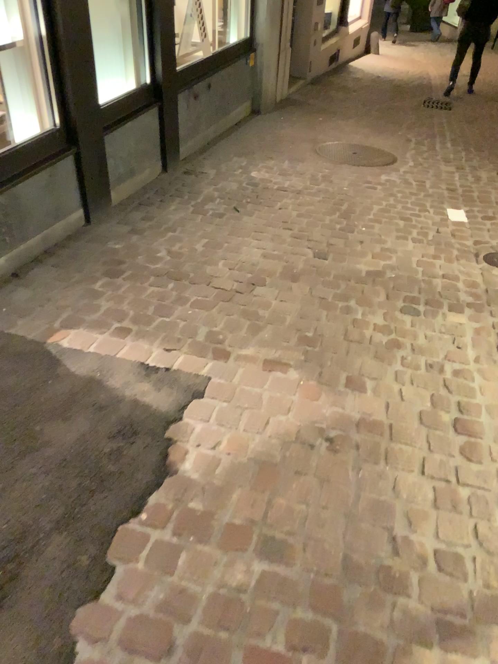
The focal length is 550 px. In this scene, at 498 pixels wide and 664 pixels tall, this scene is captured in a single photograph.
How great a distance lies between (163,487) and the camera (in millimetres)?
1539

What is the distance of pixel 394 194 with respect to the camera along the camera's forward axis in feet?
12.8

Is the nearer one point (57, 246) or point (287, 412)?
point (287, 412)

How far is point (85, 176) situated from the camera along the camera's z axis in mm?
2910

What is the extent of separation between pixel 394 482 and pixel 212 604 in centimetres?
65

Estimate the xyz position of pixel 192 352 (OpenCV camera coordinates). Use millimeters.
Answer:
(-214, 107, 2094)

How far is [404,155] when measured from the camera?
4773 millimetres

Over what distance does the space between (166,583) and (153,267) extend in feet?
5.47

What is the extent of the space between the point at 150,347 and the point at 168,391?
0.91 feet

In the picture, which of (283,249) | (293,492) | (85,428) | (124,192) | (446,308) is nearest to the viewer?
(293,492)

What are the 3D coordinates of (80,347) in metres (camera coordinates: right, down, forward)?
(-0.63, 0.09, 2.07)

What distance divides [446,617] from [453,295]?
171cm

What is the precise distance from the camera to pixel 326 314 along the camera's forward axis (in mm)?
2422

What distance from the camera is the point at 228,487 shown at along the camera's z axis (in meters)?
1.56

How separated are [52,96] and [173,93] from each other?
1273 millimetres

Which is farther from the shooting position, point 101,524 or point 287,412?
point 287,412

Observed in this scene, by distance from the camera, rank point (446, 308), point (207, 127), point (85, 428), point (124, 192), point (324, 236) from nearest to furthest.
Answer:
point (85, 428), point (446, 308), point (324, 236), point (124, 192), point (207, 127)

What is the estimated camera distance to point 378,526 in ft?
4.85

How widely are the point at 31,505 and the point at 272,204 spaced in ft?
8.26

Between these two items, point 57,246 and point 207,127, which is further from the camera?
point 207,127

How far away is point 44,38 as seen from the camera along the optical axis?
2.57 metres

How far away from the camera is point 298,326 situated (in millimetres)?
2309

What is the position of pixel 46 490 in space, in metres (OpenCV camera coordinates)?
(-0.55, 0.45, 1.51)
